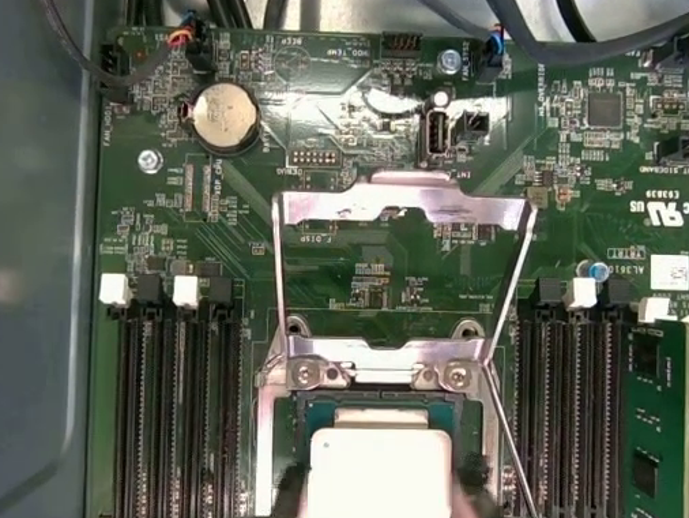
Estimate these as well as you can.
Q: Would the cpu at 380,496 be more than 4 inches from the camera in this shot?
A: yes
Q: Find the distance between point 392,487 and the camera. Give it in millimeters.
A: 156 millimeters
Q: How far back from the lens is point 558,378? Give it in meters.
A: 0.169 meters
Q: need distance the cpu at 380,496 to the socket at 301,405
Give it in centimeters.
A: 3.5 centimeters
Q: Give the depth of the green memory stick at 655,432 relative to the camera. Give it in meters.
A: 0.152 meters
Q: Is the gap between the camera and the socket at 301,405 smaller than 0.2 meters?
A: yes
